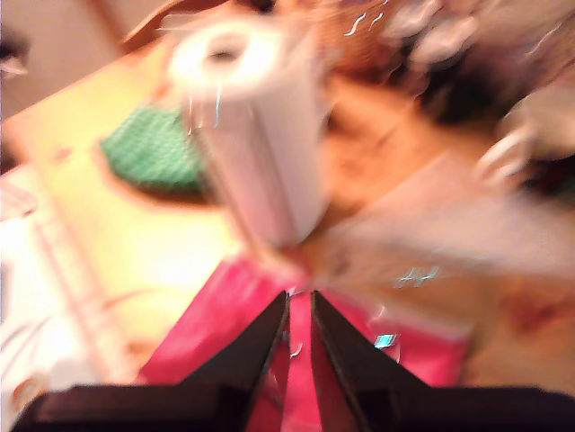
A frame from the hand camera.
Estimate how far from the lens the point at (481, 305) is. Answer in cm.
roughly 37.6 cm
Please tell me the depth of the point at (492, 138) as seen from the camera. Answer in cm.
roughly 50.9 cm
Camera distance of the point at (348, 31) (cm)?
roughly 58.1 cm
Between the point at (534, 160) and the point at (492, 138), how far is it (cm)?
roughly 10.6 cm
